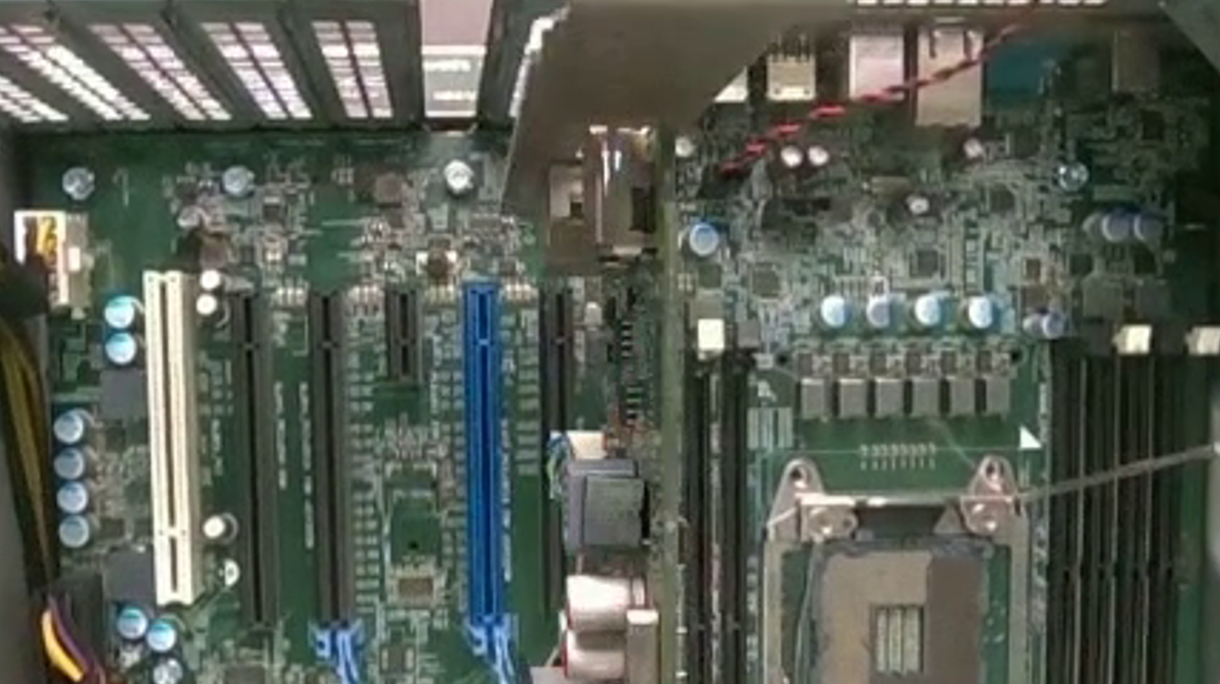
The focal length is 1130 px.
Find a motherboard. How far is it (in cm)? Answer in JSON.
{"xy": [360, 460], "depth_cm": 30.6}
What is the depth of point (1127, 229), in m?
0.306
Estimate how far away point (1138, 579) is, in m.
0.318
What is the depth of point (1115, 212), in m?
0.306
